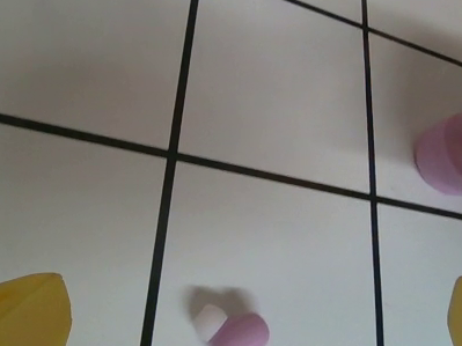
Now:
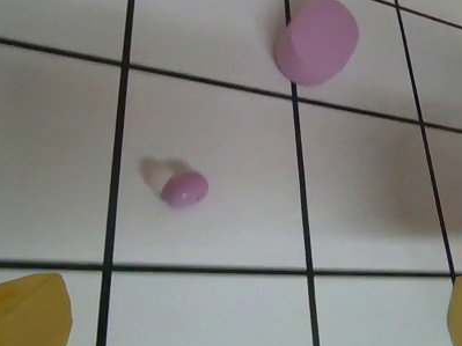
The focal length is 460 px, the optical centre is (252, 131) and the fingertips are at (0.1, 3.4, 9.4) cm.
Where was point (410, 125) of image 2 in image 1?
out of view
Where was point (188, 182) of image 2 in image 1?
[244, 332]
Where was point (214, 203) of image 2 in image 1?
out of view
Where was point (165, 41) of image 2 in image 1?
[222, 121]
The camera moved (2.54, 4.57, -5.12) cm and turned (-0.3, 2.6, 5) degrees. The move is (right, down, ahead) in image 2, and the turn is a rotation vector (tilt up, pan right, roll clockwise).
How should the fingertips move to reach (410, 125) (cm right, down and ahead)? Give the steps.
In image 1: out of view, so can't triangulate
Estimated depth ≈ 30.7 cm
Right of the camera = (x − centre x) × depth ÷ focal length = (410 − 252) × 30.7 ÷ 460 = 10.5 cm
Down from the camera = (y − centre y) × depth ÷ focal length = (125 − 131) × 30.7 ÷ 460 = -0.4 cm
From the fingertips = (right, down, depth) − fingertips = (10.5, -0.4, 30.7) − (0.1, 3.4, 9.4) = (10.4, -3.8, 21.3) cm
Between the fingers? no
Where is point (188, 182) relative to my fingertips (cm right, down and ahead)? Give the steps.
In image 1: (244, 332)
Lens distortion: small
Corrected for the turn = (244, 332) rotated by (0.3, -2.6, -5) degrees = (241, 330)
Disparity in y = 330 − 182 = 148 px
Pixels from centre = 330 − 131 = 199 px
Depth = (focal length × move down − pixels from centre × move ahead) ÷ disparity = (460 × 4.57 − 199 × (-5.12)) ÷ 148 = (2102.2 − (-1018.88)) ÷ 148 = 3121.08 ÷ 148 = 21.1 cm
Right of the camera = (x − centre x) × depth ÷ focal length = (188 − 252) × 21.1 ÷ 460 = -2.9 cm
Down from the camera = (y − centre y) × depth ÷ focal length = (182 − 131) × 21.1 ÷ 460 = 2.3 cm
From the fingertips = (right, down, depth) − fingertips = (-2.9, 2.3, 21.1) − (0.1, 3.4, 9.4) = (-3.0, -1.1, 11.7) cm
Between the fingers? no
